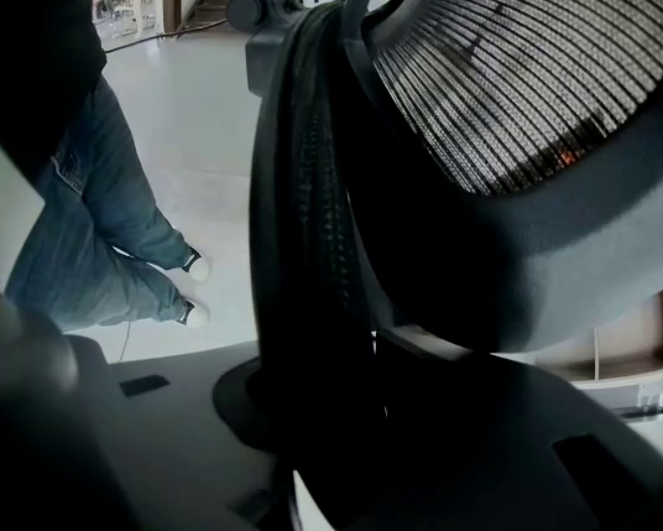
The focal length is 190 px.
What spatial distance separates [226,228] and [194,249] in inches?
7.95

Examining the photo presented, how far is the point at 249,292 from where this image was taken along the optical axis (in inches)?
36.74

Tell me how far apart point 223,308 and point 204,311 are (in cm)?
9.5

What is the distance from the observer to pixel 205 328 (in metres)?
0.84

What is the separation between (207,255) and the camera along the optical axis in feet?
2.96

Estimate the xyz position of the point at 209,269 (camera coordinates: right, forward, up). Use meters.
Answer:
(-0.627, 0.895, -0.032)

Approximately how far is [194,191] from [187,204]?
0.09m

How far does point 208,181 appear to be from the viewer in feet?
3.09

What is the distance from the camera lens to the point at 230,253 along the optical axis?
0.93 metres

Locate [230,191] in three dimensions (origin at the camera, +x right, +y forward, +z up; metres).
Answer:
(-0.590, 0.969, 0.409)

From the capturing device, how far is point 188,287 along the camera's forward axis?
85.7cm

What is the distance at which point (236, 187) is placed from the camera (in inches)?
38.55

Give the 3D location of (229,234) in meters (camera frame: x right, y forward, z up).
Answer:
(-0.549, 0.943, 0.154)

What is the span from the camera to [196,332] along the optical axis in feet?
2.69

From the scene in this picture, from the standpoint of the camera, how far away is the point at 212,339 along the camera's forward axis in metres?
0.83
